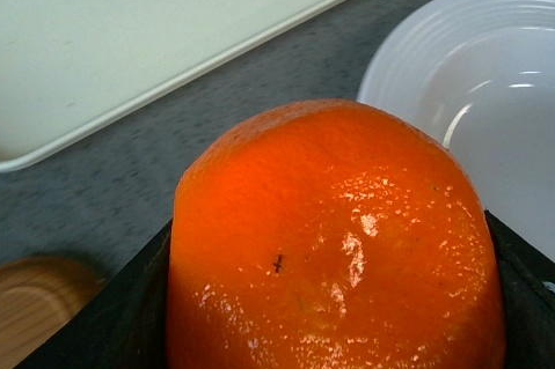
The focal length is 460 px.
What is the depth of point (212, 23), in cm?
26.9
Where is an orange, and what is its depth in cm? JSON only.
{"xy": [334, 275], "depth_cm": 7.5}
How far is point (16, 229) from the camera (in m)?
0.207
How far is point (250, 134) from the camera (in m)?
0.086
